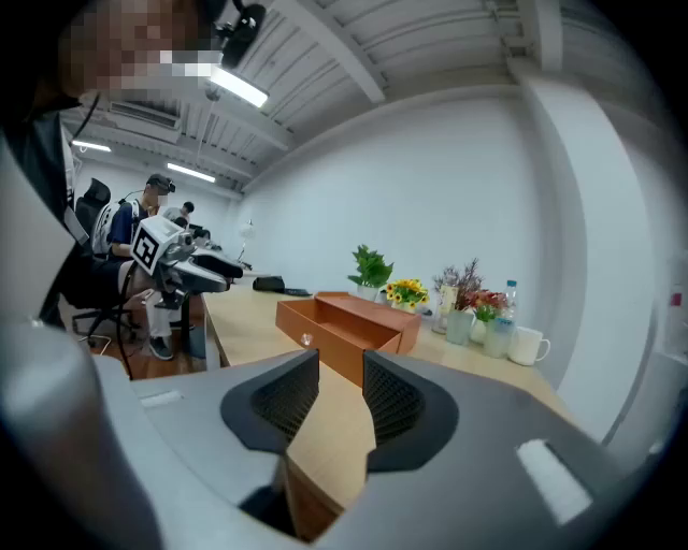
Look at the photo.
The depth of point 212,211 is 359.4 cm.
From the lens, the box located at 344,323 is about 39.1 cm away.
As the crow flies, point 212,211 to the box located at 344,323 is 517.5 cm.
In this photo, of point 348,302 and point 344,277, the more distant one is point 344,277.
